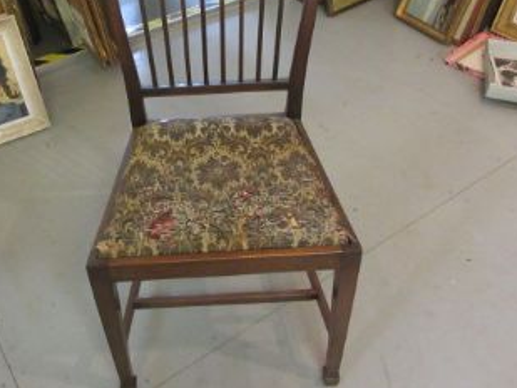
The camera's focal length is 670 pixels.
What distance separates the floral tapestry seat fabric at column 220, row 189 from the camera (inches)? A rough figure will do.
51 in
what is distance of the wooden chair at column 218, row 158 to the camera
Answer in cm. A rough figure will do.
137 cm
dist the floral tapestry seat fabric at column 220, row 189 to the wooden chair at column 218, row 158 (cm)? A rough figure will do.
9 cm
